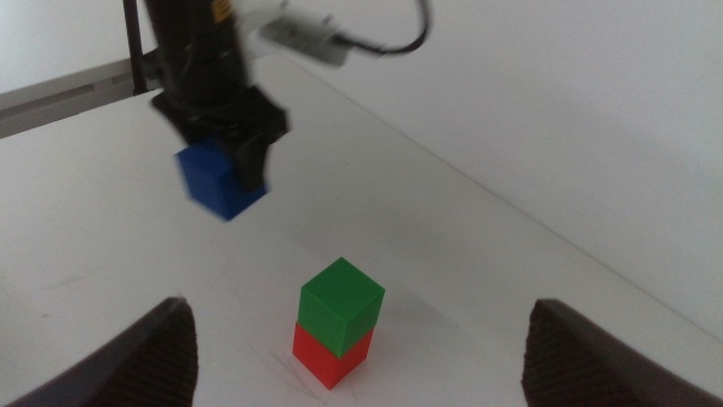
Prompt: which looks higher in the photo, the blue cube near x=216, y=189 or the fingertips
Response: the blue cube near x=216, y=189

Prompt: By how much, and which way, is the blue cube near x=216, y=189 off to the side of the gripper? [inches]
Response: left 4

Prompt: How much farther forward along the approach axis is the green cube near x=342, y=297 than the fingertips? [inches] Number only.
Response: 11

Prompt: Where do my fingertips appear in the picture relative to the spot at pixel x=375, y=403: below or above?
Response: above

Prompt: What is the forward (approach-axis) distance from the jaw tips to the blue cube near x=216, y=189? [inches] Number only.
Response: 11

